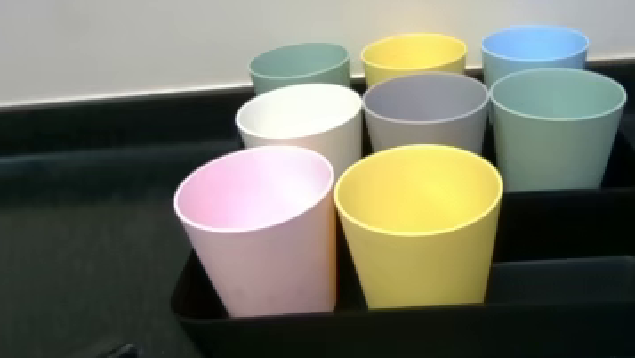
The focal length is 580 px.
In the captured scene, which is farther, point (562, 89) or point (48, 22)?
point (48, 22)

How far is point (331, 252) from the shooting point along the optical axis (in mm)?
317

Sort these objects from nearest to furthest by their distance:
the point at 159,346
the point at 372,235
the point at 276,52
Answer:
the point at 372,235 < the point at 159,346 < the point at 276,52

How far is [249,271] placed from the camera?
0.290 m

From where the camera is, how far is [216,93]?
582 mm

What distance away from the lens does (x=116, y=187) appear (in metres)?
0.545

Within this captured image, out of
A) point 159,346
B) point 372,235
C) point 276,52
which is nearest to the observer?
point 372,235

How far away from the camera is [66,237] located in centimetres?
48.2

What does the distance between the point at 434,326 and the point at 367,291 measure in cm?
4.2

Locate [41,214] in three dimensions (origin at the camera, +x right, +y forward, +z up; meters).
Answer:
(-0.234, 0.523, -0.032)

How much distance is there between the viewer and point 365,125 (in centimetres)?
41.9

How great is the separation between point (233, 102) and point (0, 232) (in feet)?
0.750

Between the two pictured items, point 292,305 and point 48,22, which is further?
point 48,22

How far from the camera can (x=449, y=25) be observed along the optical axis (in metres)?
0.547

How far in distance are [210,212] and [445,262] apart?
13.5 cm

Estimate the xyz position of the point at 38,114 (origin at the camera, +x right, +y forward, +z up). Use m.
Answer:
(-0.274, 0.611, 0.062)

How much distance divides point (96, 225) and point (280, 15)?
25.1cm

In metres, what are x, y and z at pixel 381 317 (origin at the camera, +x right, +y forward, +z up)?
(0.033, 0.286, -0.070)

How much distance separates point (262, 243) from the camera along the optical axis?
280mm

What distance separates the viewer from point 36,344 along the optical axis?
1.233 feet

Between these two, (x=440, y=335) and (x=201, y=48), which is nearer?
(x=440, y=335)

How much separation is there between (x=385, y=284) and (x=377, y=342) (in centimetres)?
3.4

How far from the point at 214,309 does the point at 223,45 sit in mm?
315
